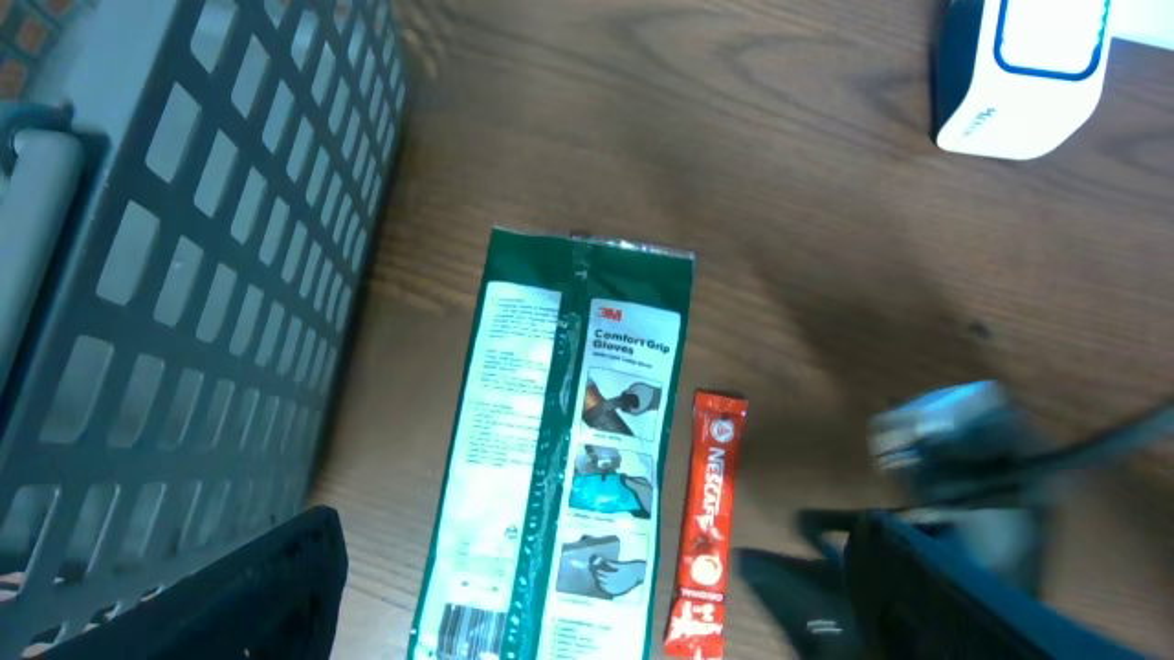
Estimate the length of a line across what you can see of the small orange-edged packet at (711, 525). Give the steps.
Physical size ≈ 2.9 cm
Opposite edges: (684, 523), (731, 528)
Size in pixels = sqrt((731 - 684)^2 + (528 - 523)^2) = 47 px
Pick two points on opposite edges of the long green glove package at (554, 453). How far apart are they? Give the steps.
Physical size ≈ 13.0 cm
Opposite edges: (452, 442), (662, 466)
Size in pixels = sqrt((662 - 452)^2 + (466 - 442)^2) = 211 px
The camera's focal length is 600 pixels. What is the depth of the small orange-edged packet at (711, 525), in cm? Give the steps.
Depth = focal length * physical size / size in pixels = 600 * 2.9 / 47 = 37.0 cm
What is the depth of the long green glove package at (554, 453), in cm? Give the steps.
Depth = focal length * physical size / size in pixels = 600 * 13.0 / 211 = 37.0 cm
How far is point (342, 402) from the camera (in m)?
0.374
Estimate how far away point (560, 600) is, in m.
0.339
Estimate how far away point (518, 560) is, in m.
0.344
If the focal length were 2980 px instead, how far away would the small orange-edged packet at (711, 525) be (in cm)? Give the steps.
Depth = focal length * physical size / size in pixels = 2980 * 2.9 / 47 = 183.9 cm
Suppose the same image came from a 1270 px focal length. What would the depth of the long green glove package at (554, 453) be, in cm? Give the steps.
Depth = focal length * physical size / size in pixels = 1270 * 13.0 / 211 = 78.2 cm
